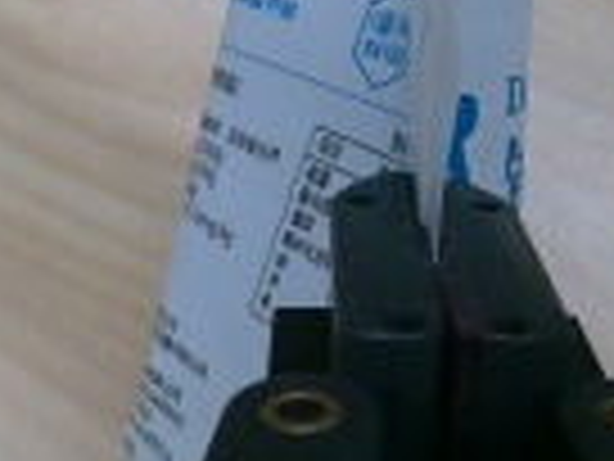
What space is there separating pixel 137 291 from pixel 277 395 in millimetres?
149

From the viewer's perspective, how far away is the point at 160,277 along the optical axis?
0.22 meters

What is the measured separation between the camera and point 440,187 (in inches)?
4.50

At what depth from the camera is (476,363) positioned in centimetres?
7.9

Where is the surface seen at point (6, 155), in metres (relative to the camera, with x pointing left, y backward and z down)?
(0.068, -0.226, -0.017)

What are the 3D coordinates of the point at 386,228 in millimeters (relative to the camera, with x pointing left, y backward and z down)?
(-8, -103, 0)

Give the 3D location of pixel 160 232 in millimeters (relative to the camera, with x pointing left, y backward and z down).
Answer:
(33, -224, 1)

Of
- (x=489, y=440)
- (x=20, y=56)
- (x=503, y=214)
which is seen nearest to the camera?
(x=489, y=440)

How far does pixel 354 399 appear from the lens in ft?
0.25

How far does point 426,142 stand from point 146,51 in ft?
0.42

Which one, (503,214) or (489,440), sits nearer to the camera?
(489,440)

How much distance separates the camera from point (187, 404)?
0.16m

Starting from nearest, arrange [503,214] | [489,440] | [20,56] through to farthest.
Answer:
1. [489,440]
2. [503,214]
3. [20,56]

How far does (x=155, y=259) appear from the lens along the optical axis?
0.22 m

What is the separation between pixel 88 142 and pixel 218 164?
3.37 inches

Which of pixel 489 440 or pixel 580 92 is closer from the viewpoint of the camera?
pixel 489 440

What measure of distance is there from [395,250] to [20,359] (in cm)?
14.4

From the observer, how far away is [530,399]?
7.9cm

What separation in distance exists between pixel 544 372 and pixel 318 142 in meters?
0.07

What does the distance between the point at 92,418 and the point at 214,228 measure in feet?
0.27

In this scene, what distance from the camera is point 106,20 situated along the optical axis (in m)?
0.23

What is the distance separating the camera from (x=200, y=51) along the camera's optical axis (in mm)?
233
